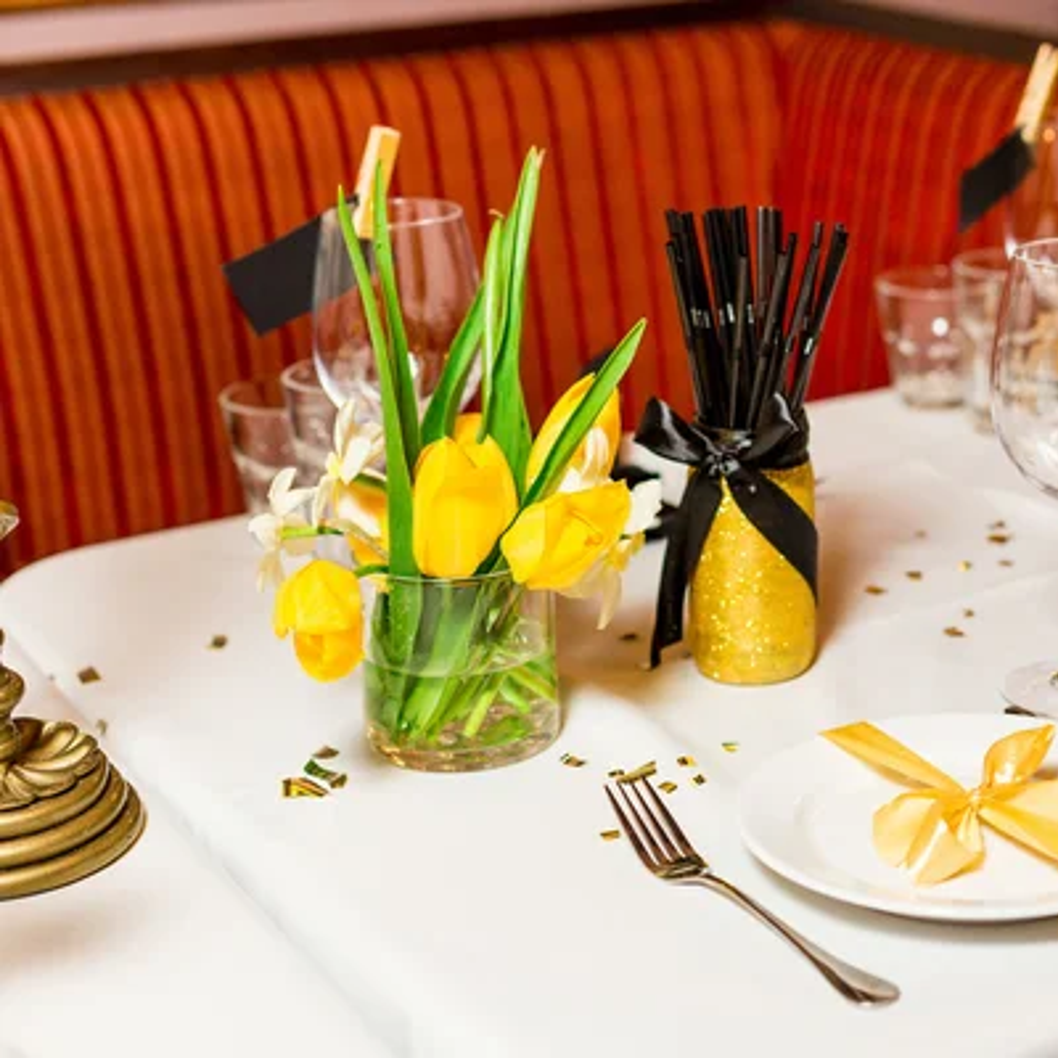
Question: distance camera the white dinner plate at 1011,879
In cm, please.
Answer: ~123.9 centimetres.

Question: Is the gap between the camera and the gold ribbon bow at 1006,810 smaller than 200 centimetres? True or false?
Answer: True.

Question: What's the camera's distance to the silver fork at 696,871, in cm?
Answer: ~125.6 centimetres.

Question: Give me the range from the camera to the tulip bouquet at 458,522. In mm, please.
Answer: ~1308 millimetres.

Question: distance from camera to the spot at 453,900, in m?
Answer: ~1.247 metres.

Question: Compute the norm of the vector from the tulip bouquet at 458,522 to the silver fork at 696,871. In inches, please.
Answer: ~7.2 inches.

